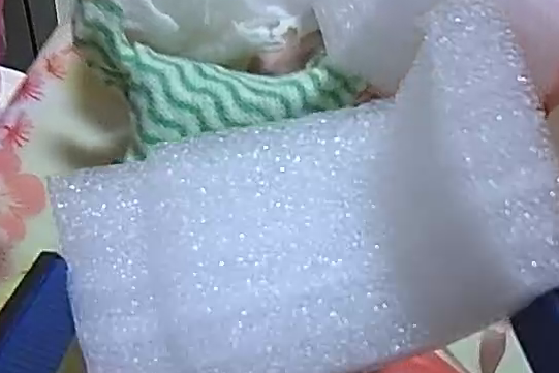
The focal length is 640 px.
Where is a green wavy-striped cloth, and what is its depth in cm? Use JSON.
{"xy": [179, 97], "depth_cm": 16.2}
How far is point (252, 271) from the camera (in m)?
0.11
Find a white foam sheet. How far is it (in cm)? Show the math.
Position in the image: (247, 265)
Edges: (260, 128), (369, 369)
Span in pixels = sqrt((369 - 260)^2 + (369 - 128)^2) = 265 px
Real span: about 5.1 cm
Distance from the camera = focal length * real span / span in pixels = 640 * 5.1 / 265 = 12.3 cm
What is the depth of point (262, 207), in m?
0.12
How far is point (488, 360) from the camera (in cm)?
17.1
